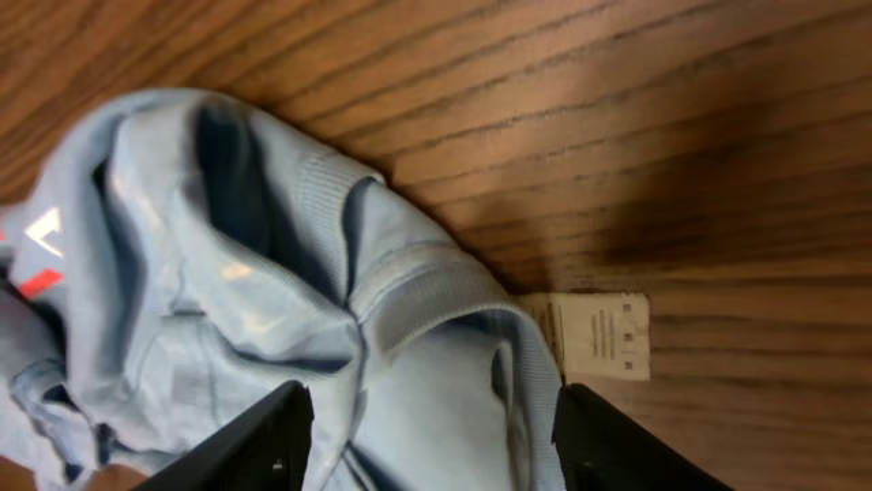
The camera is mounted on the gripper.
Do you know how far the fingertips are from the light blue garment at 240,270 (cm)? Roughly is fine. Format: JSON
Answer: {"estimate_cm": 7}
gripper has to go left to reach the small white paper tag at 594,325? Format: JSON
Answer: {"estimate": false}
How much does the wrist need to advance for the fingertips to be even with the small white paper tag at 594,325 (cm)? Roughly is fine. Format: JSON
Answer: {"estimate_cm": 3}
